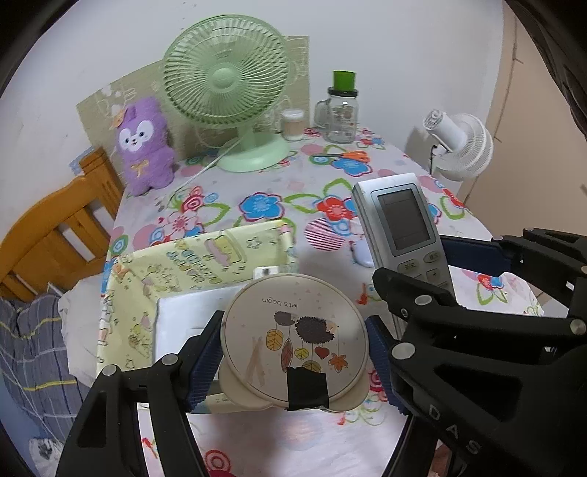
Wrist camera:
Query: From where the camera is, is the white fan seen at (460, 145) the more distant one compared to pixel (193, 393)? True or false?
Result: true
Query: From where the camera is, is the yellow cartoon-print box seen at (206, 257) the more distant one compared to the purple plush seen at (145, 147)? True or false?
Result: false
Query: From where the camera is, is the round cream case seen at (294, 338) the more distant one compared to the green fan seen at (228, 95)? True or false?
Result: false
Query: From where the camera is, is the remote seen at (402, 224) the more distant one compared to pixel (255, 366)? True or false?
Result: true
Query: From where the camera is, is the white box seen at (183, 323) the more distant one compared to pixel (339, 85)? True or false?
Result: false
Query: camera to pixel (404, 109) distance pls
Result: approx. 24.4 inches
